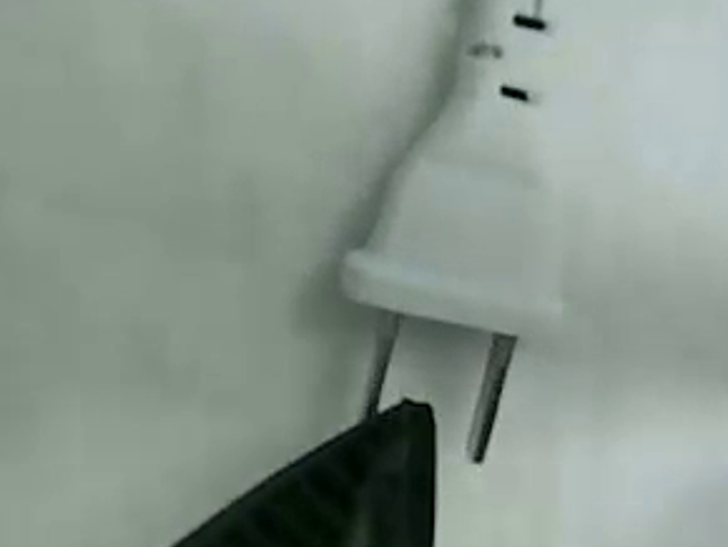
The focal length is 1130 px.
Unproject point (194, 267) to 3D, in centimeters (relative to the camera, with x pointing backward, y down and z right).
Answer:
(-12.6, -0.1, -1.8)

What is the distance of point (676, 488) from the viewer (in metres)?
0.132

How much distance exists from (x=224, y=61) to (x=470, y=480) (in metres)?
0.055

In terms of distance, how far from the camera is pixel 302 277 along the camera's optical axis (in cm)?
12.6

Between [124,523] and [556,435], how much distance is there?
2.00 inches

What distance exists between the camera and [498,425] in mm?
130

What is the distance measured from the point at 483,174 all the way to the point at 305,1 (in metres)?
0.026

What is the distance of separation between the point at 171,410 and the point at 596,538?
0.171 ft

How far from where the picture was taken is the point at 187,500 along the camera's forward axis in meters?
0.133

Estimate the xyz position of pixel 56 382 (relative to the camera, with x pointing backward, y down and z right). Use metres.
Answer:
(-0.130, 0.012, -0.034)

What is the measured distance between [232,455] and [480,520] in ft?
0.098

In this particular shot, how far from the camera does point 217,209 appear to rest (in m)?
0.125

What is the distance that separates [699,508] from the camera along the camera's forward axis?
132mm

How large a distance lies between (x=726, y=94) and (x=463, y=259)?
0.035 m

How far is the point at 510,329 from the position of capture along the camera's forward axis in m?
0.114

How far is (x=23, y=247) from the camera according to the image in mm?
126

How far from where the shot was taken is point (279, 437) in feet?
0.431

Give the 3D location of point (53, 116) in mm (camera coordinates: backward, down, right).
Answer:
(-123, -16, -32)
